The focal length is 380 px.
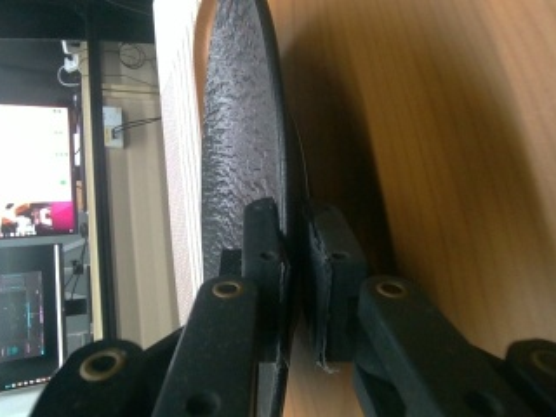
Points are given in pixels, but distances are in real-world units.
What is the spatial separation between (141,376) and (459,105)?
106 mm

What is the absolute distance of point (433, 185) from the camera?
0.395 ft

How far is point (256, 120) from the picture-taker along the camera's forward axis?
147 millimetres

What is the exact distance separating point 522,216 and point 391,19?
0.079m

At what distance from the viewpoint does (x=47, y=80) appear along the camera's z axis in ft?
5.800

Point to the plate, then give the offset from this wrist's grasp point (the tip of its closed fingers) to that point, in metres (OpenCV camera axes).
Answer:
[238,122], offset (-0.019, -0.046, 0.054)

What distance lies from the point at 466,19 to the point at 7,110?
203.3 centimetres

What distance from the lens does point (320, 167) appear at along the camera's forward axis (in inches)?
6.93

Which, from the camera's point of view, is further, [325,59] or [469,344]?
[325,59]

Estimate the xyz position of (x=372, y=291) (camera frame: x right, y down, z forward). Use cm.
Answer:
(1.8, 1.6, 7.3)

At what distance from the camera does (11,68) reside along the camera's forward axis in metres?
1.749

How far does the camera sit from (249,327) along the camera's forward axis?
6.2 cm

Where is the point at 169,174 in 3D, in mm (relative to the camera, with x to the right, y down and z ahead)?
(-153, -48, 521)

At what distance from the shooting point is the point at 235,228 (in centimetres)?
18.1

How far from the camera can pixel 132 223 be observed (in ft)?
4.883

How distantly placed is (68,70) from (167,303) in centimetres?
113.5

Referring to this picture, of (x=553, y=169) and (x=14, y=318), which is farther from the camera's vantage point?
(x=14, y=318)
